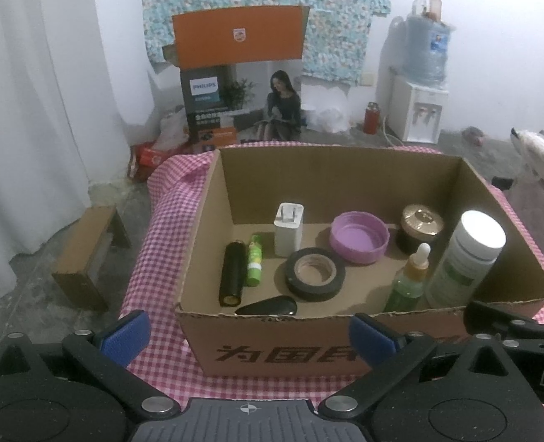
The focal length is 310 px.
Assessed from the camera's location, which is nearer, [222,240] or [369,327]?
[369,327]

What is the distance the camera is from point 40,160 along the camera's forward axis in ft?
2.970

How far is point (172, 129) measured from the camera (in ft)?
4.426

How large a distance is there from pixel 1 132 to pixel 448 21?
219.3 cm

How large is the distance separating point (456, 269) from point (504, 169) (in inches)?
71.36

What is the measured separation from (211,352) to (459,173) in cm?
34.7

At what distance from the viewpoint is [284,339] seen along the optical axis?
190mm

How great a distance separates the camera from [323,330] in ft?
0.598

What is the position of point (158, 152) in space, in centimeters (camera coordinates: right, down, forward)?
(-48.7, -30.3, 126.3)

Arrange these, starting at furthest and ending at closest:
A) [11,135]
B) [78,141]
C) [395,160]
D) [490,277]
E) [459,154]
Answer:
[459,154]
[78,141]
[11,135]
[395,160]
[490,277]

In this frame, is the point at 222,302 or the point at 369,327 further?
the point at 222,302

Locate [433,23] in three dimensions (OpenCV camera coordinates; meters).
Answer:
(0.831, -1.012, 1.183)

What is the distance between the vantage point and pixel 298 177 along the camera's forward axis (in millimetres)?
356

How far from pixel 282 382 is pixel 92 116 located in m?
1.319

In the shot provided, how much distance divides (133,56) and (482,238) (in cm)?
156.0

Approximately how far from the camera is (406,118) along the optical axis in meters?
1.541

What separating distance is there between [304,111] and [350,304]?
155.6 cm

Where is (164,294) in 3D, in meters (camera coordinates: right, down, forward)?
(-0.113, 0.077, 0.308)

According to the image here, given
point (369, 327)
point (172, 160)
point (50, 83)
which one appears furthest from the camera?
point (50, 83)

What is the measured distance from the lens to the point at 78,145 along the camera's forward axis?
1.187m

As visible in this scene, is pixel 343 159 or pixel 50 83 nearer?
pixel 343 159

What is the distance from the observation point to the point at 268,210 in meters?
0.384

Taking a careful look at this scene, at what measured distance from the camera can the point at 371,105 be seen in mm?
1625
